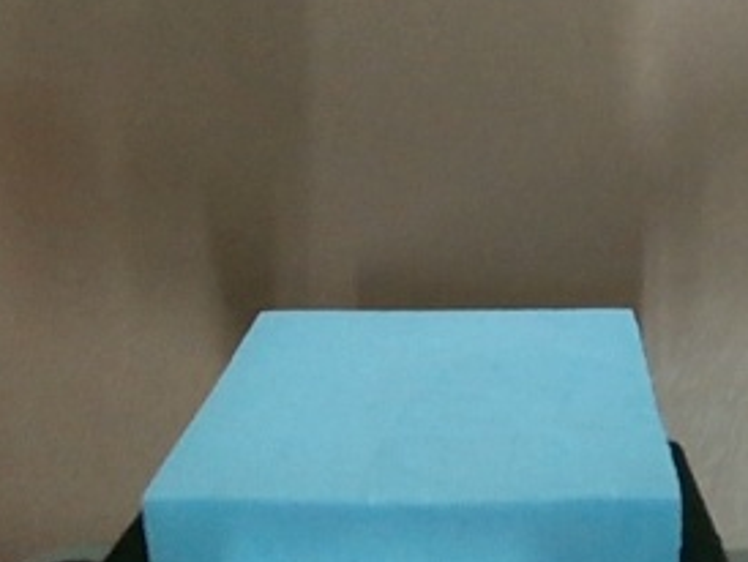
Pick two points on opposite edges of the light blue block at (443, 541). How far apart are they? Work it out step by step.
Actual size ≈ 6.0 cm
Edges: (151, 541), (678, 541)
Apparent size = 678 - 151 = 527 px
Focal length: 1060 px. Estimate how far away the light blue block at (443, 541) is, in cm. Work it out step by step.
Distance = focal length · actual size / apparent size = 1060 · 6.0 / 527 = 12.1 cm
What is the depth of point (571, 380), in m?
0.148
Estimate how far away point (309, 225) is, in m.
0.179
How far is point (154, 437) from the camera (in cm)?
18.8
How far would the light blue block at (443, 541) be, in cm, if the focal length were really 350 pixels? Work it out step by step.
Distance = focal length · actual size / apparent size = 350 · 6.0 / 527 = 4.0 cm
